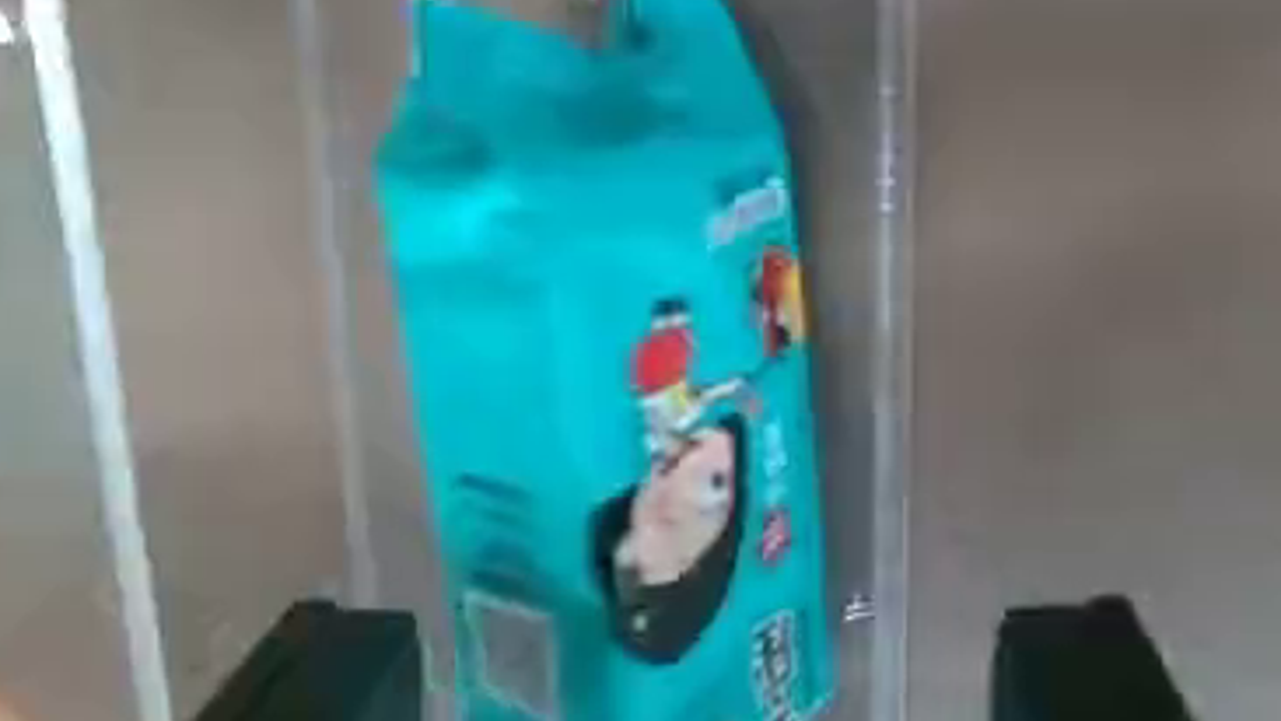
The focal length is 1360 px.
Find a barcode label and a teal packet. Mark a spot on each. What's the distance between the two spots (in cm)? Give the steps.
Barcode label: at (516, 642), depth ≈ 16.3 cm
Teal packet: at (593, 232), depth ≈ 15.2 cm
Difference across the image ≈ 5.1 cm
Depth difference = 16.3 - 15.2 = 1.1 cm
Distance = √(difference across the image² + depth difference²) = √(5.1² + 1.1²) = 5.2 cm
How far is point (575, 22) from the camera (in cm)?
19.5
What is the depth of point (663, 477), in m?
0.162
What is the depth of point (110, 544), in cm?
23.0
